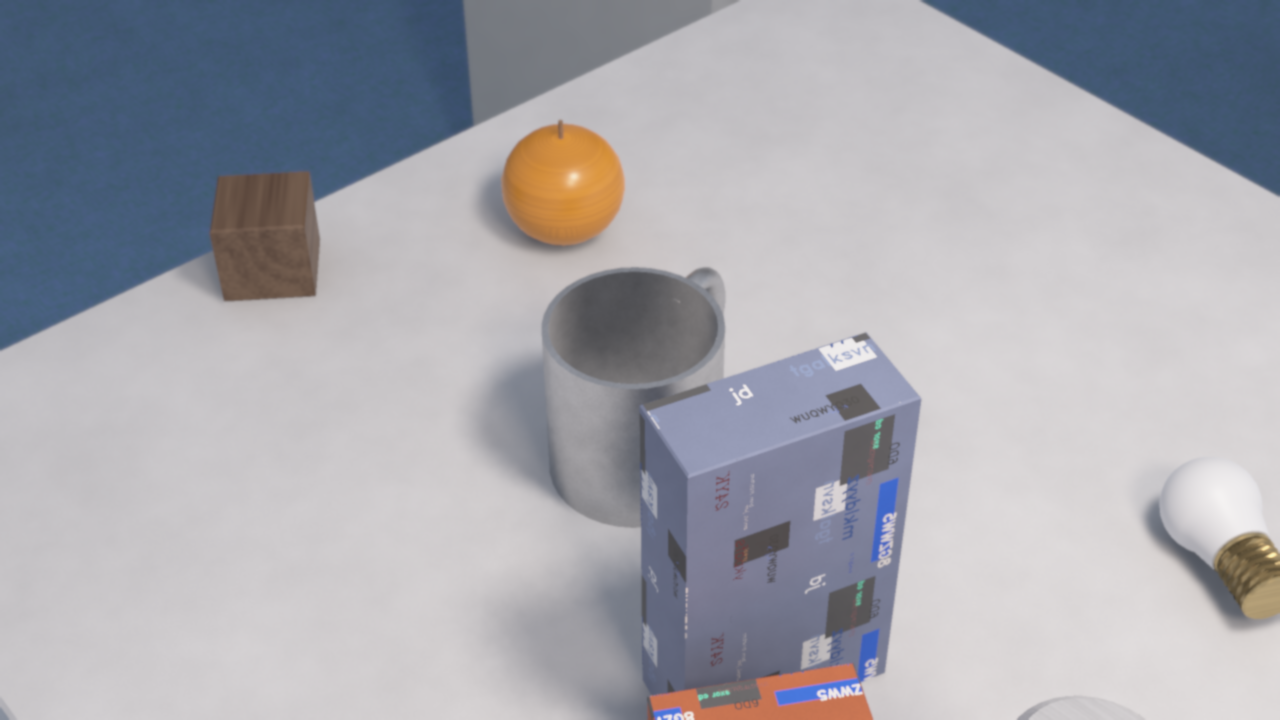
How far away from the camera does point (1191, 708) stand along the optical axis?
0.723 meters

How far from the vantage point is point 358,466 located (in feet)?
2.704

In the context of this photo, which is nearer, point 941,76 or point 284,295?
point 284,295

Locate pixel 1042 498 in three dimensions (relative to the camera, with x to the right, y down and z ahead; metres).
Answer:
(0.177, 0.061, 0.807)

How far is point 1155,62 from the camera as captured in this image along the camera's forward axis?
8.751 ft

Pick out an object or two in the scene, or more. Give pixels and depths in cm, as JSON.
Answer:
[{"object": "cube", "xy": [265, 236], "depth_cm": 88.2}, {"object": "box", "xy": [775, 518], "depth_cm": 64.0}]

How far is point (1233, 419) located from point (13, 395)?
0.568 m

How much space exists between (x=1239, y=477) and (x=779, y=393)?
0.788 feet

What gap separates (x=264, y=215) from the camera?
2.907ft

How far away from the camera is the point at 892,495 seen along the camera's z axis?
661mm

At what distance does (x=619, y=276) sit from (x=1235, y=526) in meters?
0.277

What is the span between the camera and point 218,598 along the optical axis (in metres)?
0.768

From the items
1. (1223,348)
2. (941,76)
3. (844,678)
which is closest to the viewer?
(844,678)

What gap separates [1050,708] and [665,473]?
0.494ft

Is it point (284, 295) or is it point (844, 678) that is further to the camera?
point (284, 295)

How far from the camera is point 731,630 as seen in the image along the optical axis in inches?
26.41

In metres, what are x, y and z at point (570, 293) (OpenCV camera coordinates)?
(-0.030, -0.029, 0.786)

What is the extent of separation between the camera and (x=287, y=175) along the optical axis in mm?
910
